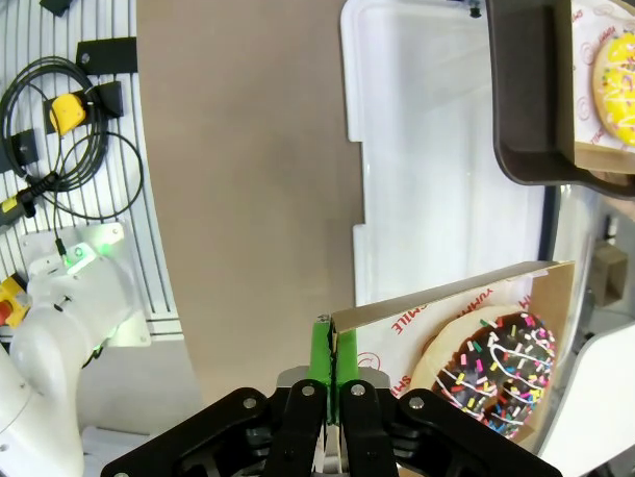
pixel (277,221) to the chocolate sprinkled donut near (496,374) depth separation (inches) ... 12.1
pixel (68,7) to pixel (384,344) depth separation (inches) ... 11.6
pixel (166,373) to pixel (285,404) depth separation (inches) ... 58.7
